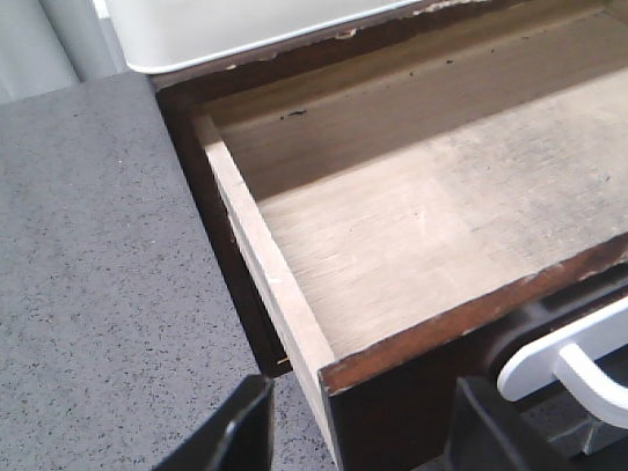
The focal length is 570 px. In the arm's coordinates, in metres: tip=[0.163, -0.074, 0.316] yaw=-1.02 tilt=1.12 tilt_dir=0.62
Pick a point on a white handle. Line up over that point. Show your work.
White handle: pixel (626, 407)
Where the gripper would land: below the picture
Error right in the picture ~ 0.074 m
Error up in the picture ~ 0.029 m
Picture right, in the arm's axes = (cos(yaw), sin(yaw)) = (cos(-1.02), sin(-1.02)) = (0.523, -0.852)
Picture up, in the arm's axes = (-sin(yaw), cos(yaw)) = (0.852, 0.523)
Move = error right * picture right + error up * picture up = 0.074 * (0.523, -0.852) + 0.029 * (0.852, 0.523) = (0.063, -0.048) m
New position = tip + move = (0.163, -0.074) + (0.063, -0.048) = (0.226, -0.122) m
Length of the move = sqrt(0.063**2 + (-0.048)**2) = 0.079 m
Lined up to begin with (within 0.02 m)? 0.079 >= 0.02, so no
